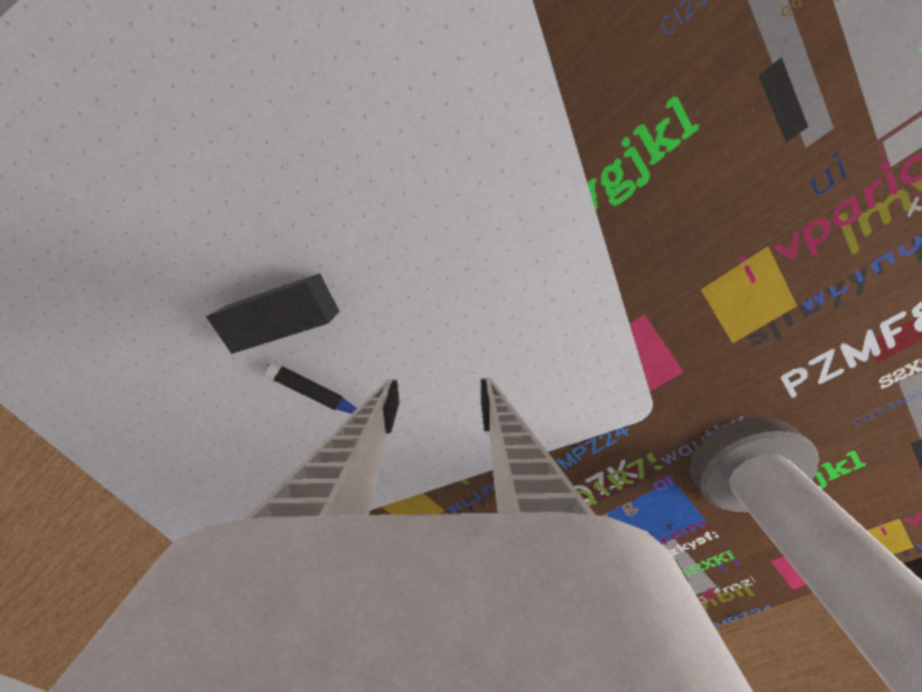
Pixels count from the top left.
Q: how far are the fingertips from the marker at pixel 307,388 in mm?

155 millimeters

how about the block at pixel 274,315, up or down from the gripper's centerline in the gripper cam?

up

how to center the jaws on the spot at 817,283? left or right, up or down, how much
Give it in mm.

253 millimeters right, then 29 millimeters up

gripper-frame offset to the spot at 225,499 in mm?

223 millimeters left, then 194 millimeters down, then 120 millimeters forward

Sideways and up-down adjustment to point the claw at the spot at 650,189 in mm?

127 millimeters right, then 87 millimeters up

Should the hand be moved left or right to match up with the block at pixel 274,315?

left

